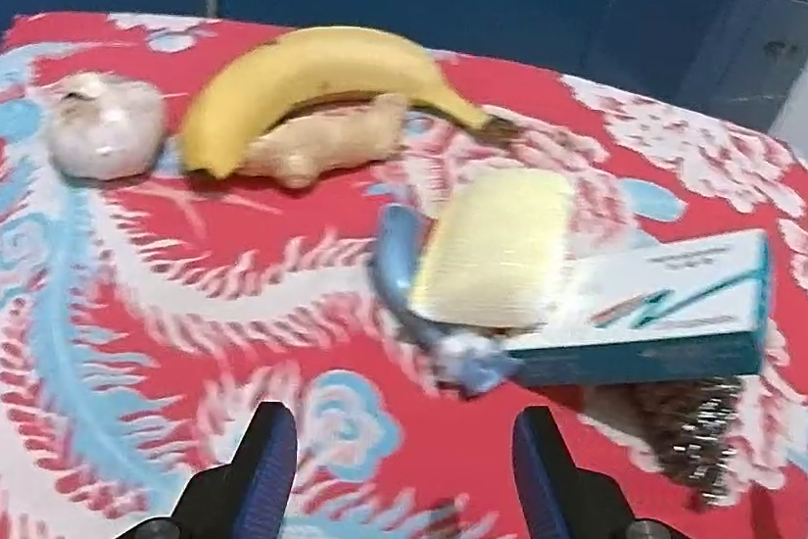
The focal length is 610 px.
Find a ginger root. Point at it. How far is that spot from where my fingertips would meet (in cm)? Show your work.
Where the fingertips would meet: at (408, 419), depth ~ 13.1 cm
Ginger root: at (324, 145), depth ~ 25.4 cm
Ahead = object depth - fingertip depth = 25.4 - 13.1 = 12.3 cm
Right of the fingertips ~ -3.6 cm
Down from the fingertips ~ -8.5 cm
Total distance = sqrt(ahead**2 + right**2 + down**2) = sqrt(12.3**2 + (-3.6)**2 + (-8.5)**2) = 15.4 cm
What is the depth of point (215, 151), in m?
0.234
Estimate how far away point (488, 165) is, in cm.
29.4
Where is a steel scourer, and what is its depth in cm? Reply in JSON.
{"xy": [688, 434], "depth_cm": 18.9}
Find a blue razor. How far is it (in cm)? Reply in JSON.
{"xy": [404, 278], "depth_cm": 21.9}
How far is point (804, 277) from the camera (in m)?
0.292
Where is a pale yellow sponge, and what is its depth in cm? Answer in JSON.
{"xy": [492, 249], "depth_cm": 21.2}
